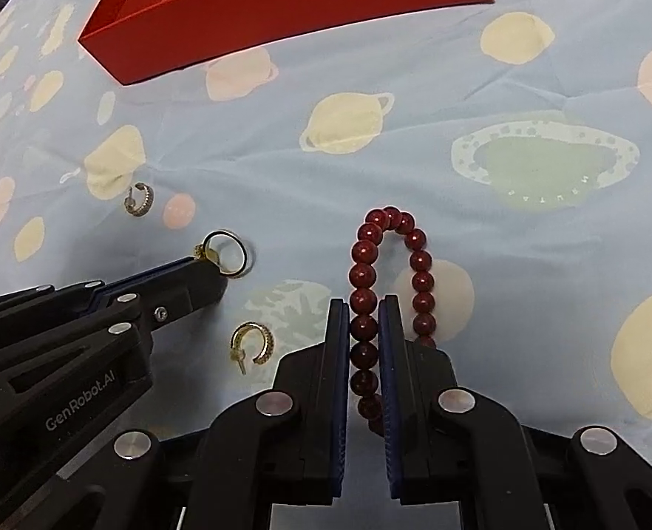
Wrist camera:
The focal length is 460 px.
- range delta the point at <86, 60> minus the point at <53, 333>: 20.0 centimeters.
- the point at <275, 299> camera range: 18.0 centimeters.
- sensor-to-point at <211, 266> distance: 18.1 centimeters.
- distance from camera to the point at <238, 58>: 23.4 centimeters.
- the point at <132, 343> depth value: 11.5 centimeters.
